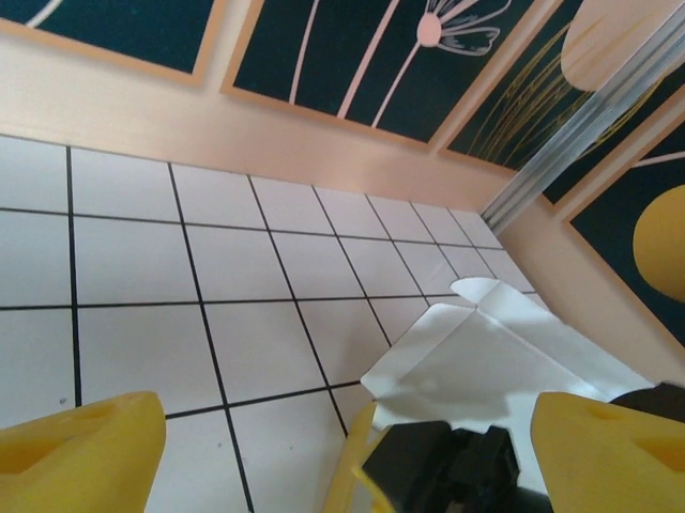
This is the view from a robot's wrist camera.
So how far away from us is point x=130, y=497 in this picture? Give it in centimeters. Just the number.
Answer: 8.1
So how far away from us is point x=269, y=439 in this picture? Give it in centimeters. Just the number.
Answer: 33.4
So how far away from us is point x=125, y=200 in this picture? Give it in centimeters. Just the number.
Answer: 42.2
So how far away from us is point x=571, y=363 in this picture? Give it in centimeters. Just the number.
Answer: 29.6
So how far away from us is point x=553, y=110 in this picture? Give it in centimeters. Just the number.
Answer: 68.6
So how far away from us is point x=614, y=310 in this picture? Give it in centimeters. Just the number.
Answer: 68.2
